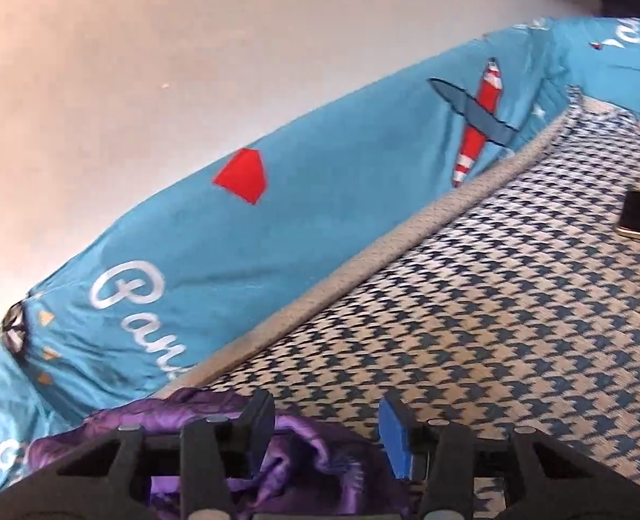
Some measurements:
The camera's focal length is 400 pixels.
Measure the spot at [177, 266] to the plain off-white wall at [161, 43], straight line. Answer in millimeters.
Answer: 274 mm.
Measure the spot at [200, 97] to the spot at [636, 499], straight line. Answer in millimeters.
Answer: 511 mm.
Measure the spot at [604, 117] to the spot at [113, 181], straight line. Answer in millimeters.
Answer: 688 mm.
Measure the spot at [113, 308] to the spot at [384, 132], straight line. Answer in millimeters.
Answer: 362 mm.
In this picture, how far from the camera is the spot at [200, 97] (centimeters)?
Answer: 44.7 cm.
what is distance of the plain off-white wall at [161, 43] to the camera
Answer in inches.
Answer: 16.0 in.
